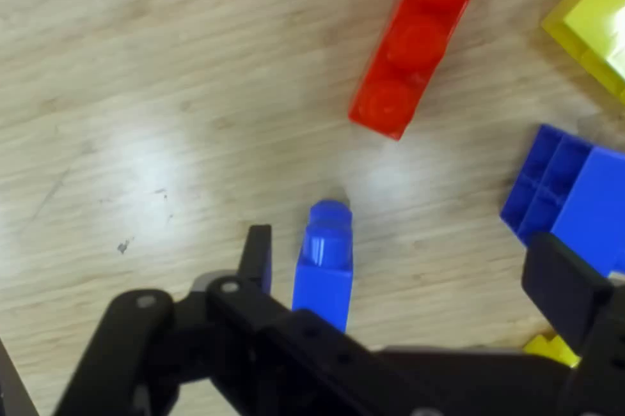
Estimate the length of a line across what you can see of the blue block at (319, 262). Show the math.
Real size ≈ 2.9 cm
Edges: (297, 260), (353, 267)
Size in pixels = √((353 − 297)² + (267 − 260)²) = 56 px
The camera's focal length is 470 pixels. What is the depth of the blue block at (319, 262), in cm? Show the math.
Distance = focal length × real size ÷ size in pixels = 470 × 2.9 ÷ 56 = 24.3 cm
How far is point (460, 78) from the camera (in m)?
0.277
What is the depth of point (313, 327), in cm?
9.3
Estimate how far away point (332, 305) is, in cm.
24.4
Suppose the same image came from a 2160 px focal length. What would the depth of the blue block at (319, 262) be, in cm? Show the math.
Distance = focal length × real size ÷ size in pixels = 2160 × 2.9 ÷ 56 = 111.9 cm
